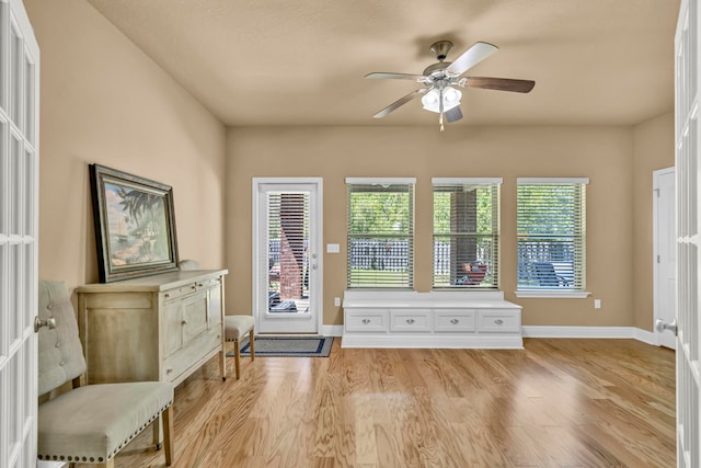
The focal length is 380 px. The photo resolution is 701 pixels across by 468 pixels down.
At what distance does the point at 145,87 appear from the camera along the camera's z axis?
303cm

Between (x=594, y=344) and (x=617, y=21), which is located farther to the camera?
(x=594, y=344)

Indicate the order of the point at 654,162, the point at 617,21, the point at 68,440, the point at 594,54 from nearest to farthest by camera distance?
the point at 68,440 → the point at 617,21 → the point at 594,54 → the point at 654,162

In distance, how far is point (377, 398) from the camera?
2.99 metres

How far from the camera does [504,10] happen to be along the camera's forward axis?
241cm

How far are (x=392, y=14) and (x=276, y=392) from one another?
2915mm

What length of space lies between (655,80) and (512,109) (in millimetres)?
1255

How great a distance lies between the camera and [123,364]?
2.22 meters

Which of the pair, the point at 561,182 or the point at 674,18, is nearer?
the point at 674,18

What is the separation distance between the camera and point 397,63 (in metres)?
3.13

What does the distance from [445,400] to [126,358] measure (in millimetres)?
2235

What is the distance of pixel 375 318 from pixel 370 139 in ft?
7.39

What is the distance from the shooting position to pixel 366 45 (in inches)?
112

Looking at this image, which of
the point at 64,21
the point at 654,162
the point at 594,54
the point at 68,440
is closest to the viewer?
the point at 68,440

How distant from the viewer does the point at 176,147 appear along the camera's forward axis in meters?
3.57

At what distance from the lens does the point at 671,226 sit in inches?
170

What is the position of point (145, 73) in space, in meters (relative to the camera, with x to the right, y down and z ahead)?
(-1.62, -1.26, 3.02)

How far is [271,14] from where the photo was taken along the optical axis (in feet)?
8.18

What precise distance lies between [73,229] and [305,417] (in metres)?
1.90

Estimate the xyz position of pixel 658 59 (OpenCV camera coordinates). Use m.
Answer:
(2.49, -1.40, 3.08)

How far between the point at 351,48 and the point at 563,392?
323 cm

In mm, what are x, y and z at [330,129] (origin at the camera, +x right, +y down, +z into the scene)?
(-262, -1346, 4938)

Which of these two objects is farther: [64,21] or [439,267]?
[439,267]
